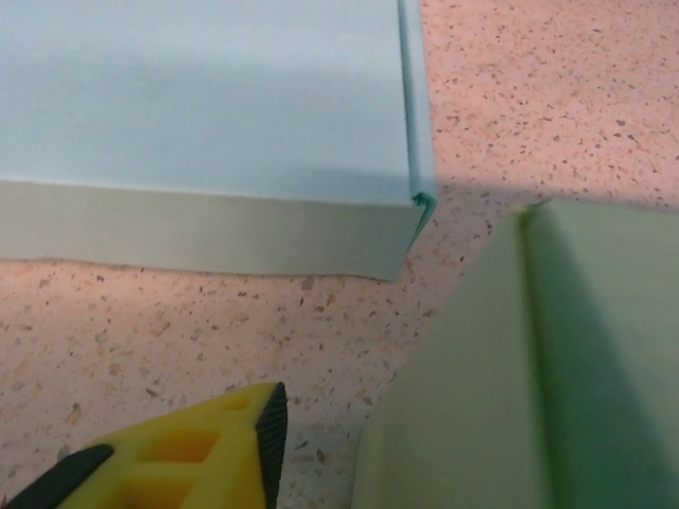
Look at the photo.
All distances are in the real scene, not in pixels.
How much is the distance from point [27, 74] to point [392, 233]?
5 inches
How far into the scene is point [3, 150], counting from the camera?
4 inches
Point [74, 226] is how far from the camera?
5 inches
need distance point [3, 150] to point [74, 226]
1 inch
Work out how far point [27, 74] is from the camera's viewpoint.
5 inches
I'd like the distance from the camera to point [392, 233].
5 inches
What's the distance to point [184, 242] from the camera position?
5 inches
